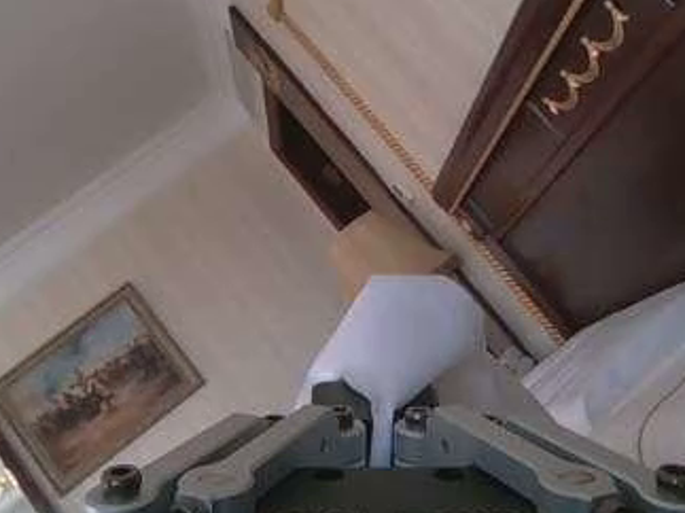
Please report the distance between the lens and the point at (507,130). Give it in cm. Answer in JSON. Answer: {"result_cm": 164.3}
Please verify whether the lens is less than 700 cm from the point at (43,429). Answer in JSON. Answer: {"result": true}
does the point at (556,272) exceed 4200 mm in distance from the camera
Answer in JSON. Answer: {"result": false}
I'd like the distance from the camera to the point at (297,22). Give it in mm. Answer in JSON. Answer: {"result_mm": 2473}
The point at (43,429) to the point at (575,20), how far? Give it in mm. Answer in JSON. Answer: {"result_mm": 3207}
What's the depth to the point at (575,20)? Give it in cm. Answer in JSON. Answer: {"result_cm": 122.0}
